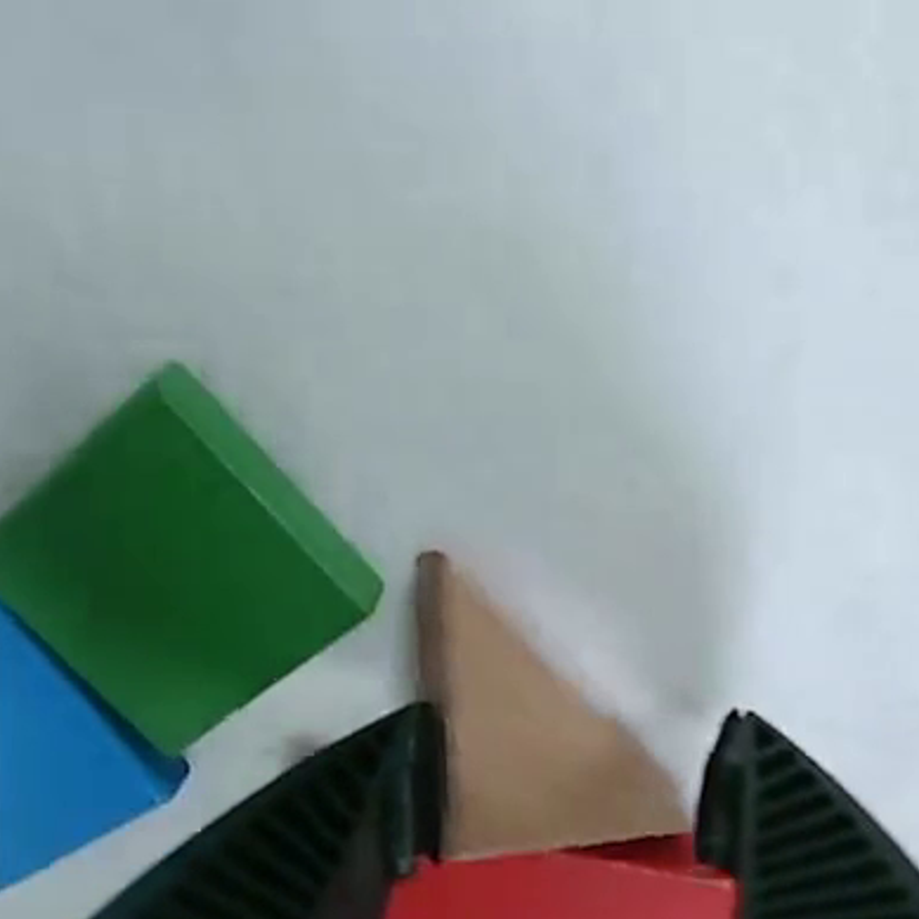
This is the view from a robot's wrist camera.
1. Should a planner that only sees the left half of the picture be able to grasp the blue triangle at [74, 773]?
yes
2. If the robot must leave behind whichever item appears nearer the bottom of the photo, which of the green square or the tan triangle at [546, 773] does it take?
the green square
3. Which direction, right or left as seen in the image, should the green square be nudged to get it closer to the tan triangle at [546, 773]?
right
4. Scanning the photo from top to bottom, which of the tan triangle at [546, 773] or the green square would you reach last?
the tan triangle
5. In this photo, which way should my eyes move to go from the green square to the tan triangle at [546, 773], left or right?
right
